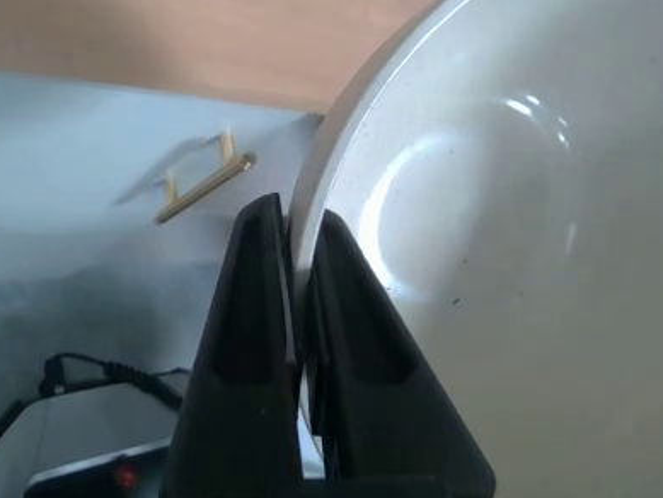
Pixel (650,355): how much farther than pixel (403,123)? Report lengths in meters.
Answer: 0.021 m
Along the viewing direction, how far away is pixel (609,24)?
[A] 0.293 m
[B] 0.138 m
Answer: B
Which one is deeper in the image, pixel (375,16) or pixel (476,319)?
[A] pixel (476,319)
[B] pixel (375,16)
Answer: B
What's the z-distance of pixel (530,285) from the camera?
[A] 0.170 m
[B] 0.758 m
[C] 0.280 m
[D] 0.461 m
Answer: A
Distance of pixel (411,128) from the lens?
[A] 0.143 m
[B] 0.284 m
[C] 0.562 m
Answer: A
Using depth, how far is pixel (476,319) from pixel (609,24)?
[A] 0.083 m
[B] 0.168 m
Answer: A
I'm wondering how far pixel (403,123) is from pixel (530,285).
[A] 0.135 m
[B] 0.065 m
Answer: B
